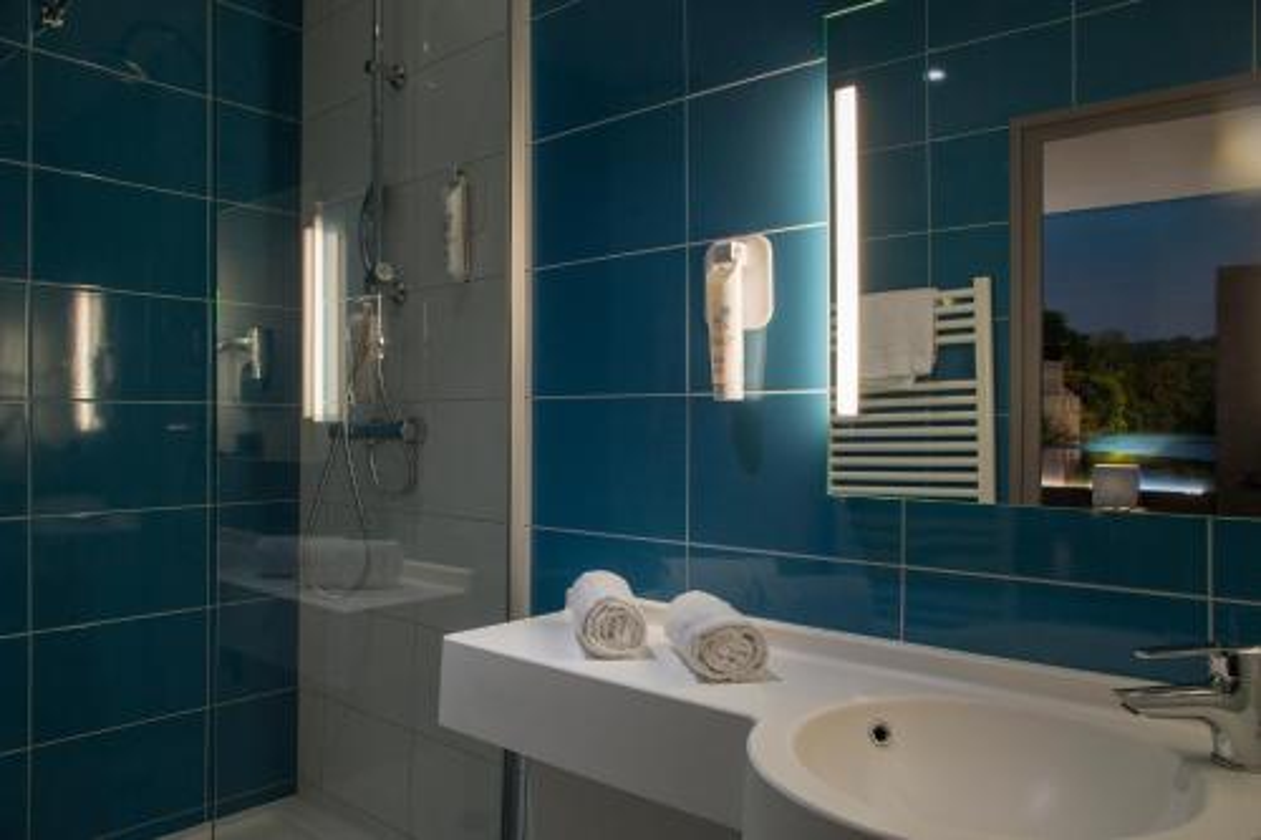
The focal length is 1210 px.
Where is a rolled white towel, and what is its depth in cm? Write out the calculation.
Position in the image: (717, 639)
Edge pixels: (672, 606), (765, 677)
Span in pixels = sqrt((765 - 672)**2 + (677 - 606)**2) = 117 px
Physical span ~ 14.6 cm
Depth = focal length * physical span / span in pixels = 1210 * 14.6 / 117 = 151.0 cm
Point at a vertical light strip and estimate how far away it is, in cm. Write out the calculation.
Position in the image: (846, 250)
Edge pixels: (846, 87), (846, 414)
Span in pixels = 414 - 87 = 327 px
Physical span ~ 44.0 cm
Depth = focal length * physical span / span in pixels = 1210 * 44.0 / 327 = 162.8 cm
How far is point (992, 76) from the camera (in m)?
1.509
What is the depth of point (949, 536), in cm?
153.0
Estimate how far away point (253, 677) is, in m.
2.089
